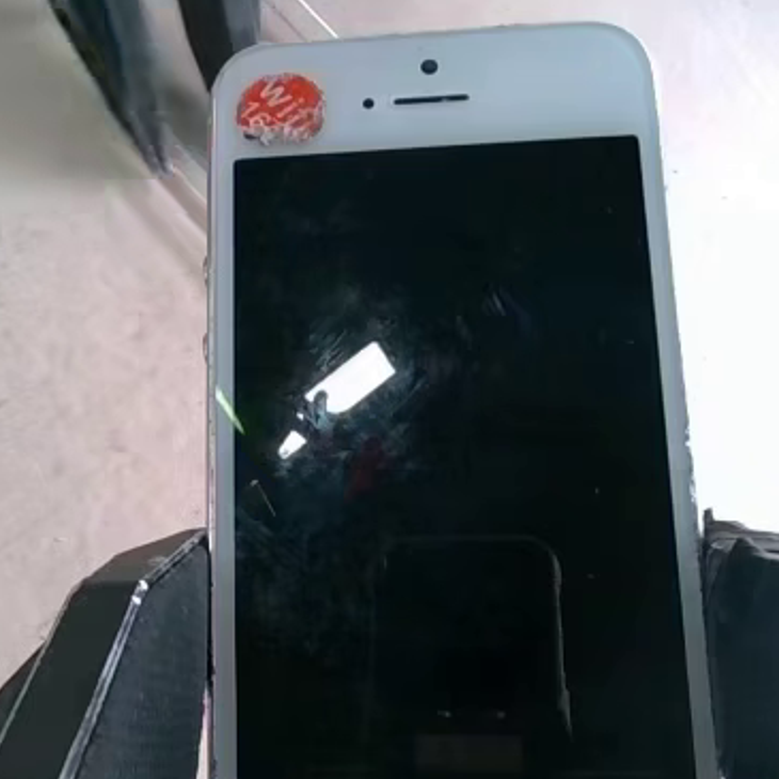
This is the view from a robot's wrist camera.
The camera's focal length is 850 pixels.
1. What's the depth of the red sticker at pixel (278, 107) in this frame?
Around 4.4 inches.
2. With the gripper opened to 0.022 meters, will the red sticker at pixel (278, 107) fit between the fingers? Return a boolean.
True
